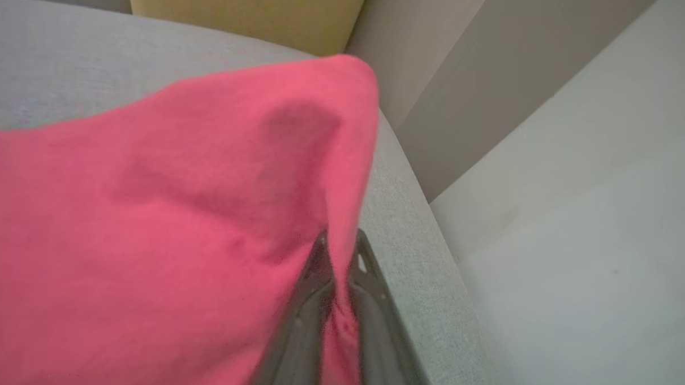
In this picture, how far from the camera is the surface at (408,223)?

~23.5cm

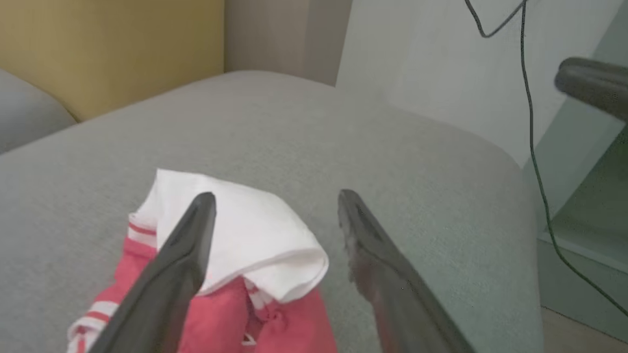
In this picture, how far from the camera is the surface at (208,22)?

~60.7cm

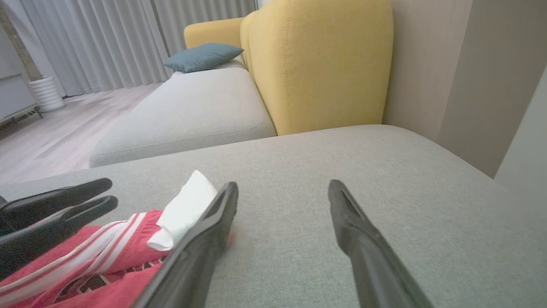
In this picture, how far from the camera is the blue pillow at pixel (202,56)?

~165.5cm

